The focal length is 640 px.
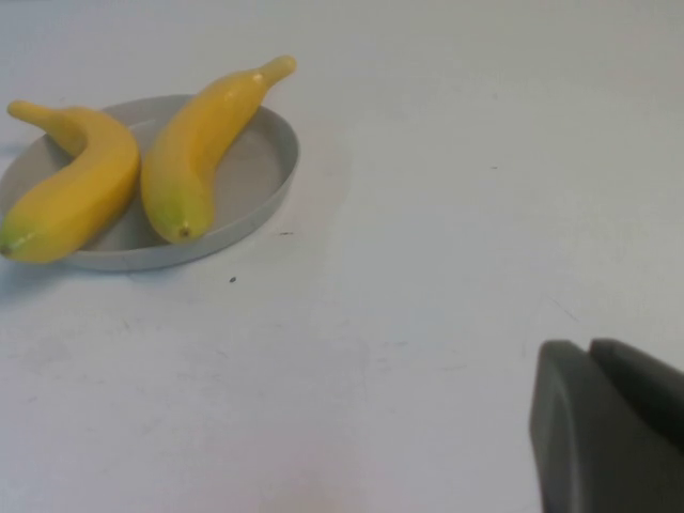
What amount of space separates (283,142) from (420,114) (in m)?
0.110

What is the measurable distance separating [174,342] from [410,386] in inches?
4.39

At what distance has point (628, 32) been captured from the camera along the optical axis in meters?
0.572

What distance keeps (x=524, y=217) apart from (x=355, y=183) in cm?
10.3

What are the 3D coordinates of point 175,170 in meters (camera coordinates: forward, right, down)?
(0.333, -0.081, -0.048)

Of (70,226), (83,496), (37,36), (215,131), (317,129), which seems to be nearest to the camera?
(83,496)

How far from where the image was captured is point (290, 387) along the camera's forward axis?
0.279m

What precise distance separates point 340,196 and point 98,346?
0.541ft

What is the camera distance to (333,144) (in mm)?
438

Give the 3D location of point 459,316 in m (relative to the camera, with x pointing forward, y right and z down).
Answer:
(0.309, 0.061, 0.026)

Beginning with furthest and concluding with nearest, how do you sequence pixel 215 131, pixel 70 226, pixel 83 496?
pixel 215 131 → pixel 70 226 → pixel 83 496

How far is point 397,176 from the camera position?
0.405 m

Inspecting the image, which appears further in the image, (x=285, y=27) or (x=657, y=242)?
(x=285, y=27)

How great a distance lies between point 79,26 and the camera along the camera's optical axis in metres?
0.618

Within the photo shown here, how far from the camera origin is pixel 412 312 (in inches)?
12.28

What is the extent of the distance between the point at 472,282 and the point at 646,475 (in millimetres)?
256

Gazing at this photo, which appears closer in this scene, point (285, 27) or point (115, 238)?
point (115, 238)

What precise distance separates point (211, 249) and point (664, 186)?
269mm

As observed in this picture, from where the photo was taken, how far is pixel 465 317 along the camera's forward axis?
30.8cm

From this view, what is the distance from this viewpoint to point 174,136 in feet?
1.187

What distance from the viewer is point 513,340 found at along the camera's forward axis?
0.972 feet

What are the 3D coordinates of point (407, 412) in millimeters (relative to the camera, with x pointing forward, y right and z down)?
(267, 31, 62)

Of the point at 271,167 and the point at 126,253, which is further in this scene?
the point at 271,167
